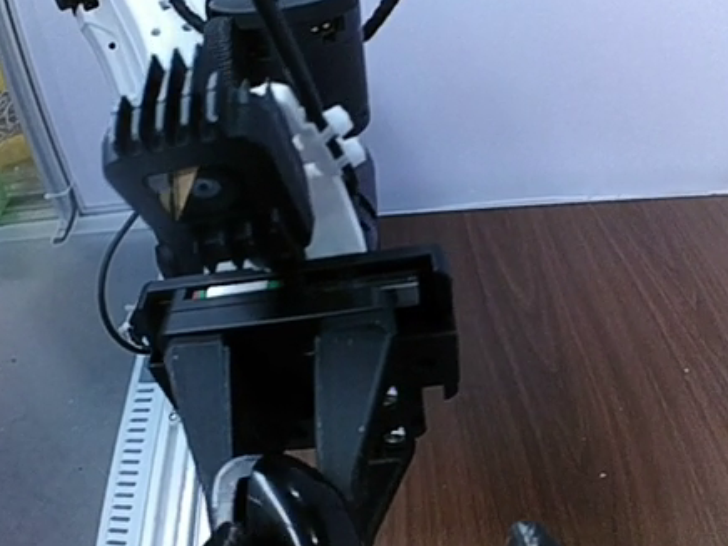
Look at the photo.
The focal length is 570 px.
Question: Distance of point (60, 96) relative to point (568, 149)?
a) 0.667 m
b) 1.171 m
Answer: a) 0.667 m

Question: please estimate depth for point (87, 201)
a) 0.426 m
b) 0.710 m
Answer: b) 0.710 m

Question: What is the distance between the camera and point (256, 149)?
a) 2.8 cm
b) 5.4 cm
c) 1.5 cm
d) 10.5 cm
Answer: d) 10.5 cm

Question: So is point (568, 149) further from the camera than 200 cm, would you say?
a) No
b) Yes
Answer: a) No

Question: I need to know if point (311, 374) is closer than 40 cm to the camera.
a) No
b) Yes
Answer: b) Yes

